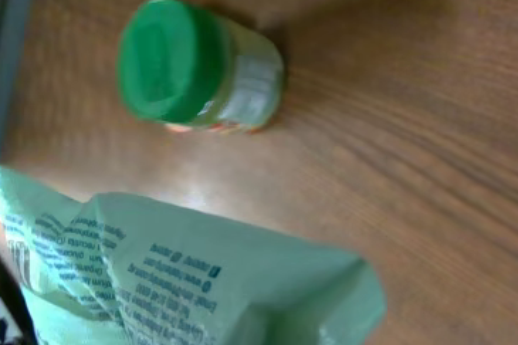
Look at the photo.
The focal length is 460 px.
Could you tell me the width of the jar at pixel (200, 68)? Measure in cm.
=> It measures about 6.2 centimetres.
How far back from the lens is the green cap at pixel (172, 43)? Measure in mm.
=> It's about 247 millimetres away.
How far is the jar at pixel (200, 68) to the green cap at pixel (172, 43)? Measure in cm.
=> 2.3 centimetres
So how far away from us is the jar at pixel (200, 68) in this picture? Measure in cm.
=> 24.0 centimetres from the camera.
